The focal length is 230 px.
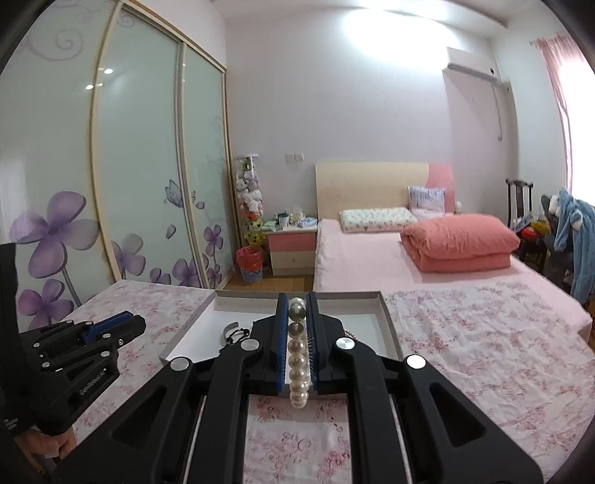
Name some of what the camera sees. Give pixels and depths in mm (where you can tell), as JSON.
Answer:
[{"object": "tray", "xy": [387, 317], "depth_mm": 332}, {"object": "white pearl bracelet", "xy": [298, 357]}]

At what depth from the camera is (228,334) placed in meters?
0.352

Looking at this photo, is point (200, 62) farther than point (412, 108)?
No

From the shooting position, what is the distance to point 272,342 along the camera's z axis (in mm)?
81

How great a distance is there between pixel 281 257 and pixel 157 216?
1207 millimetres

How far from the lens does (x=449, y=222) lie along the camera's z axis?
3.739ft

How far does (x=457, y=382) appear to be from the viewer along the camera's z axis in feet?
0.656

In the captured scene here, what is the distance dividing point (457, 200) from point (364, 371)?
2.754 metres

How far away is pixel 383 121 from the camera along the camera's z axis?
199.3 cm

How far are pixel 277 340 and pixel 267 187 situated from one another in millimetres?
2353

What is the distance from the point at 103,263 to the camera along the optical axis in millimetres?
767

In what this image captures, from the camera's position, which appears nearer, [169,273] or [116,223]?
[116,223]

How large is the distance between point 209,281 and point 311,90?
2090 millimetres

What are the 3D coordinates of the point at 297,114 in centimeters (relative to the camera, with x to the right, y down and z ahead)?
(0.5, -128.7, 208.6)

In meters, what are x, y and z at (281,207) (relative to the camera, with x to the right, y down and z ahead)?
(-0.162, -0.358, 2.378)

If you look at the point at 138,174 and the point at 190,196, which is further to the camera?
the point at 190,196

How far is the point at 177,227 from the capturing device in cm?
146.0

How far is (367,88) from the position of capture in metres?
1.905
